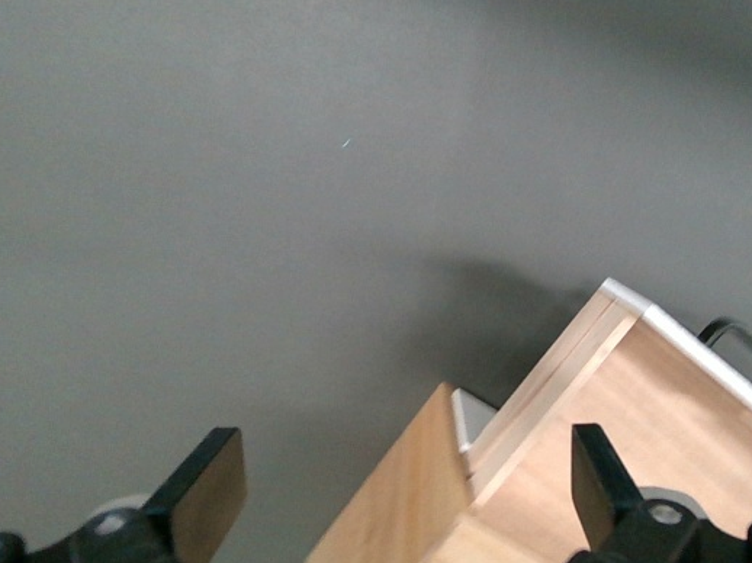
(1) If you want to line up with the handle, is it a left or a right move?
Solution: I'd say right.
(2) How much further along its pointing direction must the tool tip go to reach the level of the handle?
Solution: About 25.5 centimeters along the axis.
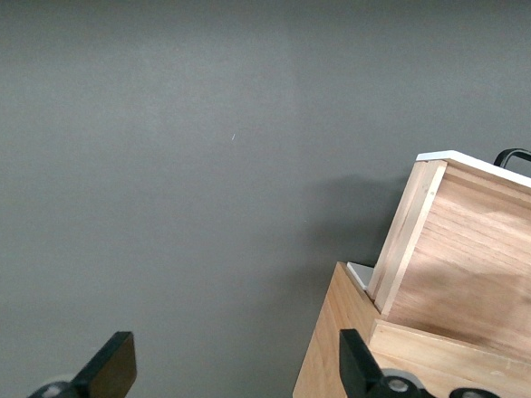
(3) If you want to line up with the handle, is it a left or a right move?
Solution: I'd say right.
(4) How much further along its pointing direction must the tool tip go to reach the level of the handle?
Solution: About 23.9 centimeters along the axis.
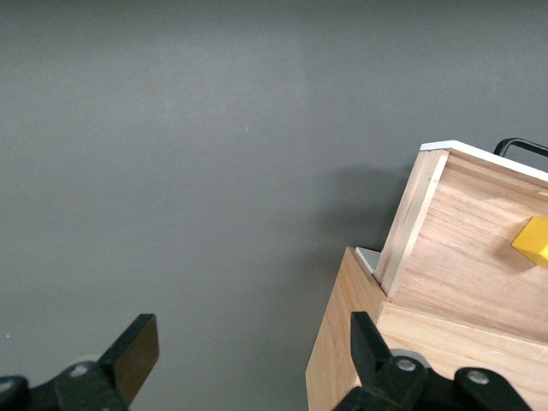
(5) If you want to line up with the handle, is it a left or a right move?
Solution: I'd say right.
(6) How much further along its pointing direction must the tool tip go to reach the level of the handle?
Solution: About 23.8 centimeters along the axis.
